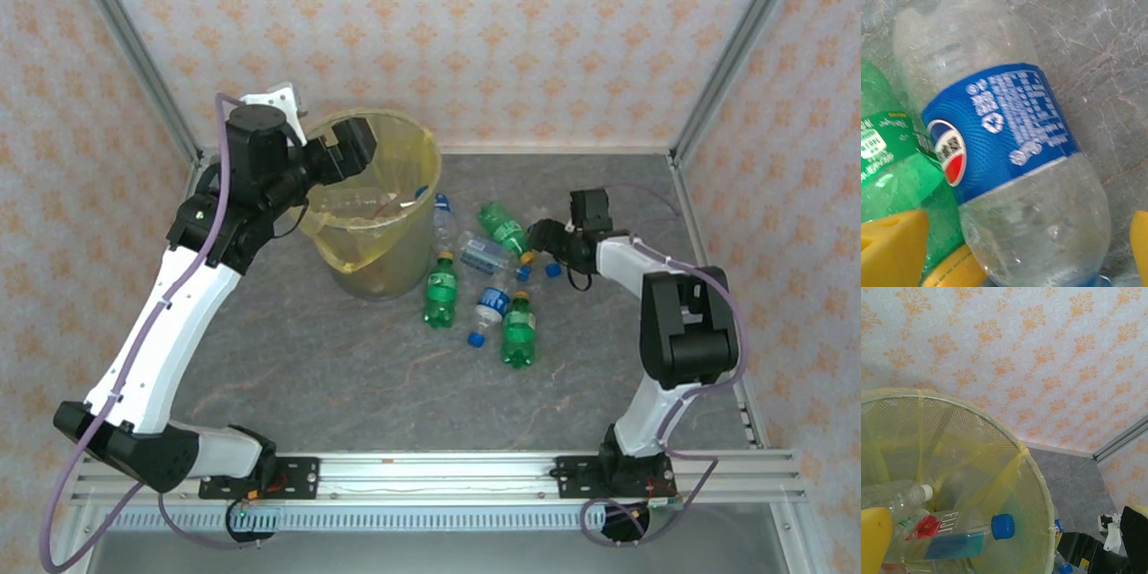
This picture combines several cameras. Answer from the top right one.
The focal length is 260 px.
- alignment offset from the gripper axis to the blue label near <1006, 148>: 0.3 inches left; 1.1 inches up.
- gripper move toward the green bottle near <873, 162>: 2.6 inches left; 0.4 inches up; 0.9 inches forward.
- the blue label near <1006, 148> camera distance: 3.3 inches.
